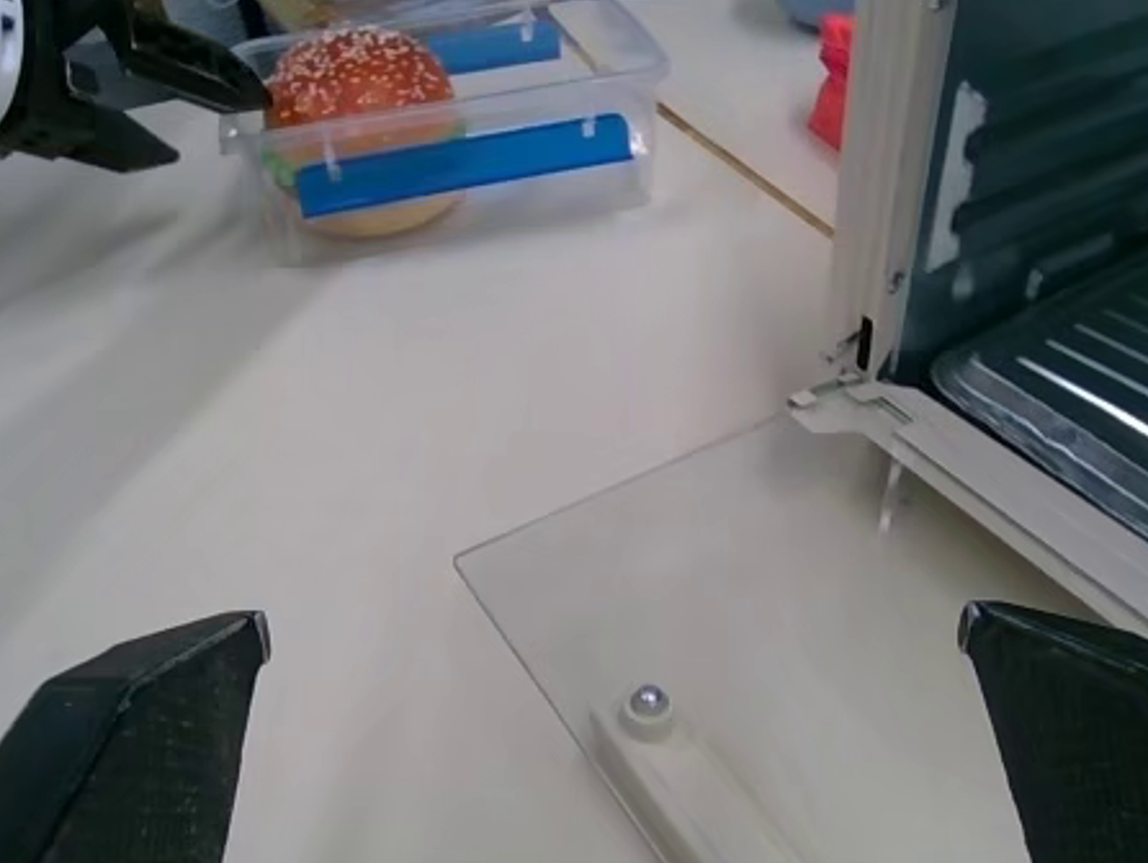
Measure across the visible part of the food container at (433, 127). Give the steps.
Physical size ≈ 17.6 cm
Edges: (242, 158), (654, 92)
Size in pixels = √((654 − 242)² + (158 − 92)²) = 417 px
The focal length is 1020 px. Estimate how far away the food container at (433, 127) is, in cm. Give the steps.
Depth = focal length × physical size / size in pixels = 1020 × 17.6 / 417 = 43.1 cm
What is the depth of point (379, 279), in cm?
44.5
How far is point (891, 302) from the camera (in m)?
0.30
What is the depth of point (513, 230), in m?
0.47
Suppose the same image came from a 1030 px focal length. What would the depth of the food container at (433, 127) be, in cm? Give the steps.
Depth = focal length × physical size / size in pixels = 1030 × 17.6 / 417 = 43.5 cm
